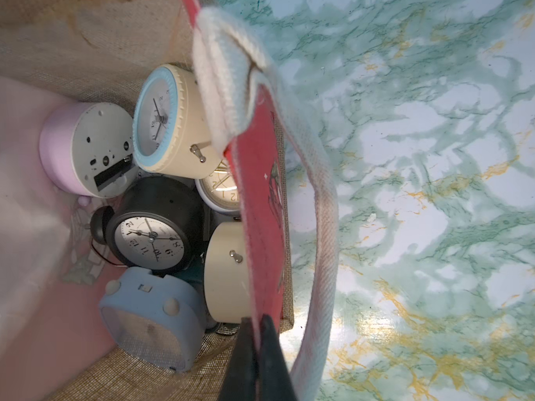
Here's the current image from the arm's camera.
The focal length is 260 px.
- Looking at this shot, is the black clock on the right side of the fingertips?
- No.
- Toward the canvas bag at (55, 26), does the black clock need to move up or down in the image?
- Up.
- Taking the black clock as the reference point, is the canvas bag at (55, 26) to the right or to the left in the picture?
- Left.
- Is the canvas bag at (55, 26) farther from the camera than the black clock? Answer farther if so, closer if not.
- Closer.
